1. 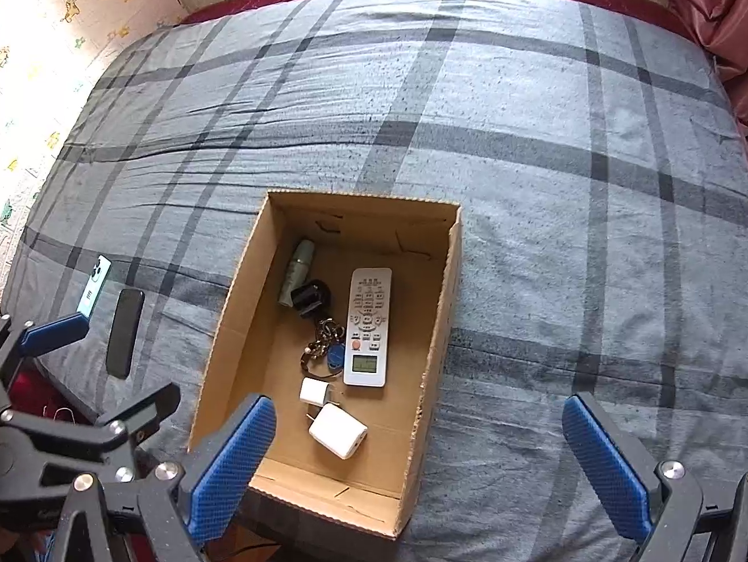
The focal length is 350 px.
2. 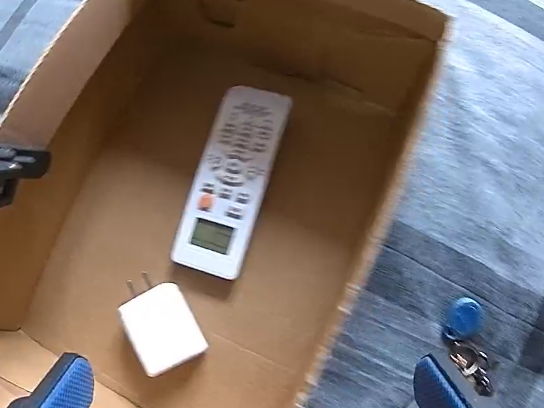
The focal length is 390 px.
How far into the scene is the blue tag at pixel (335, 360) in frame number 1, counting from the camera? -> Close to 39.1 cm.
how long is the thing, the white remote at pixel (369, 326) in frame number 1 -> It's 13.5 cm long.
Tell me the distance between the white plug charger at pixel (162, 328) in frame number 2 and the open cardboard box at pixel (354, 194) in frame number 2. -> It comes to 15.5 cm.
